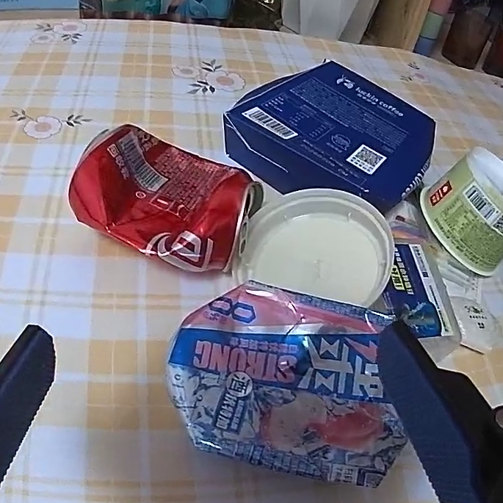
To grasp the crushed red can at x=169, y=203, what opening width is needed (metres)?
0.095 metres
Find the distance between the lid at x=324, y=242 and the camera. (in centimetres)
25.2 centimetres
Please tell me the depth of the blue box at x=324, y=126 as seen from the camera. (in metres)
0.322 metres
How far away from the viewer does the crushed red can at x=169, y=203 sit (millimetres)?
241 millimetres
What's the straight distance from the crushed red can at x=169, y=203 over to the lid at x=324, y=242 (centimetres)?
9.0 centimetres
